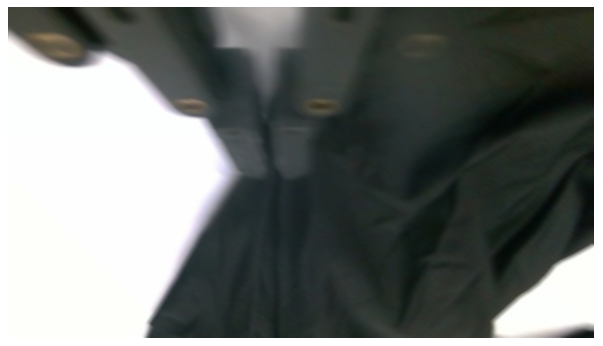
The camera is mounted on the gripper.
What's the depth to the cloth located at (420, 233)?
0.16 m.

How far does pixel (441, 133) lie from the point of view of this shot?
0.13 m.

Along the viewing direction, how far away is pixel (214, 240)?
0.13 m.

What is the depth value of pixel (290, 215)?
0.13 m.

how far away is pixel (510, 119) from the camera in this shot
0.13 m.

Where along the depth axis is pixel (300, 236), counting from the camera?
0.14 m.

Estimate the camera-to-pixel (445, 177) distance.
0.13 m.

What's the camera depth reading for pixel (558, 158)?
0.14 m.

